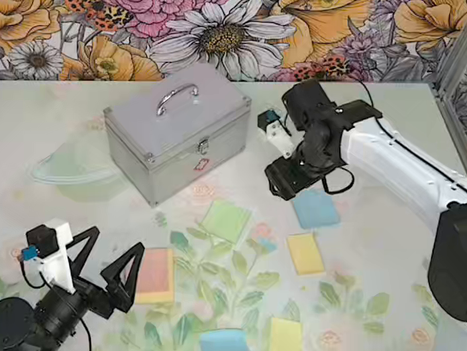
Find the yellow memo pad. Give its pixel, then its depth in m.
(285, 346), 0.851 m
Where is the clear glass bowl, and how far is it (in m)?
(87, 169), 1.080 m
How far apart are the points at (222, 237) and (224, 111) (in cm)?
24.6
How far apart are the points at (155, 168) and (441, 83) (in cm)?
79.2
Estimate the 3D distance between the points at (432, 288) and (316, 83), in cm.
33.9
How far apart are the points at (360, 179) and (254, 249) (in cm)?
28.6
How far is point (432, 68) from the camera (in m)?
1.25
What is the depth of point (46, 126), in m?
1.16
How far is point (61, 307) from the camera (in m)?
0.64
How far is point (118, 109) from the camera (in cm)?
97.9
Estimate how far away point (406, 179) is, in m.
0.58
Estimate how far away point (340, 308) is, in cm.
89.2
